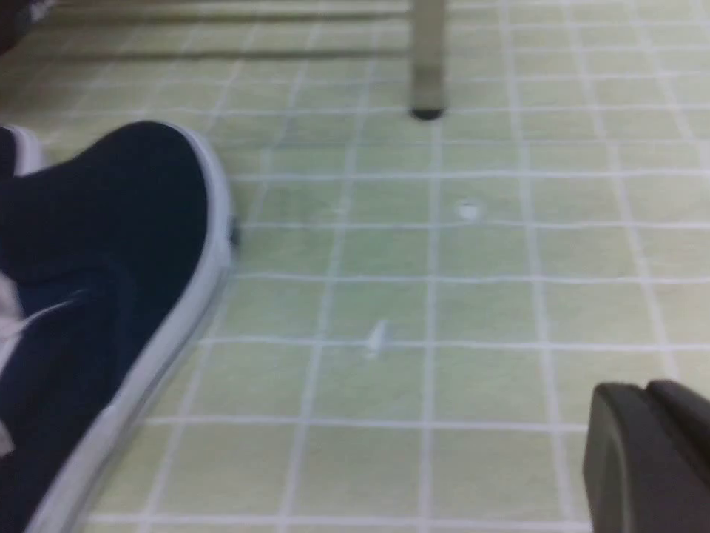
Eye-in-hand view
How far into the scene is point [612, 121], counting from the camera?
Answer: 40.0 cm
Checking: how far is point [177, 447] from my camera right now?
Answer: 25.5 cm
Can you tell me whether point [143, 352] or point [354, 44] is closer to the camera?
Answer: point [143, 352]
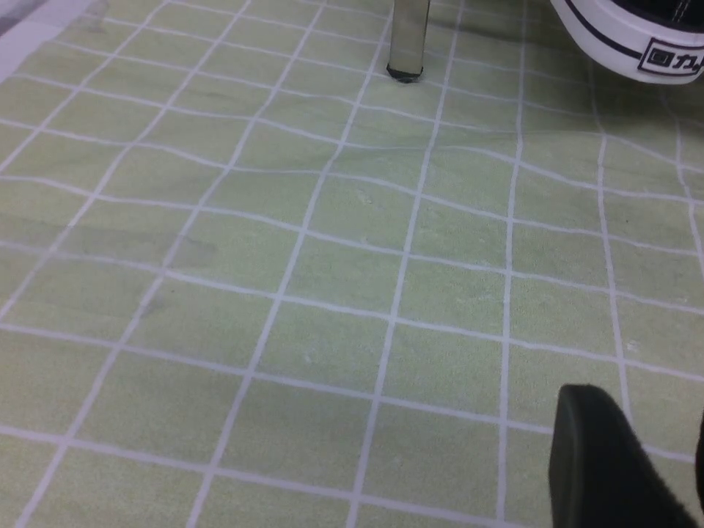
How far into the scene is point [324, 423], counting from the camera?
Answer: 23.5 cm
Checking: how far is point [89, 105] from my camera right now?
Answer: 36.1 cm
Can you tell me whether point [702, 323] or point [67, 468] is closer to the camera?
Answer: point [67, 468]
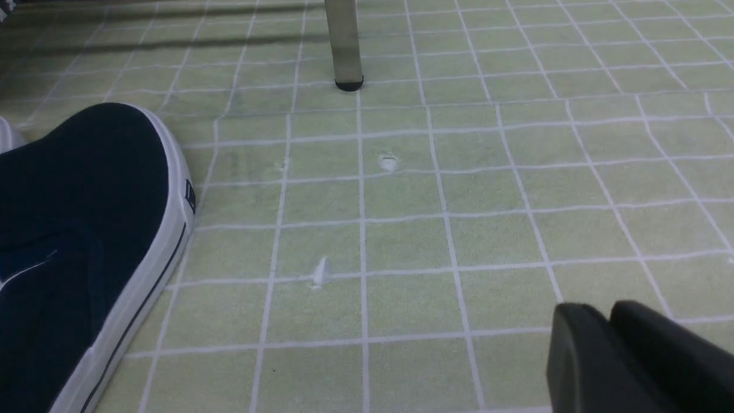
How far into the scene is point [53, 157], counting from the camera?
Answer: 31.3 cm
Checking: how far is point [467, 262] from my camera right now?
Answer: 28.4 cm
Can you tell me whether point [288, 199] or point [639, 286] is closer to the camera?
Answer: point [639, 286]
